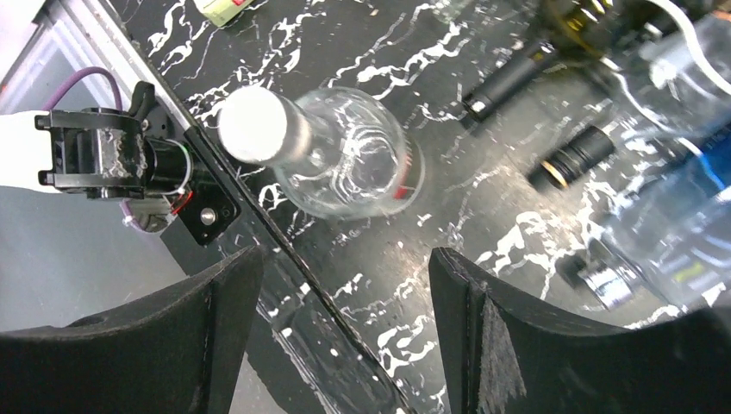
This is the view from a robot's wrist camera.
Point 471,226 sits 0.359 m from the camera.
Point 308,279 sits 0.416 m from the camera.
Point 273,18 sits 0.417 m from the camera.
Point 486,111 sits 0.303 m from the camera.
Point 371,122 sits 0.227 m from the camera.
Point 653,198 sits 0.304 m from the camera.
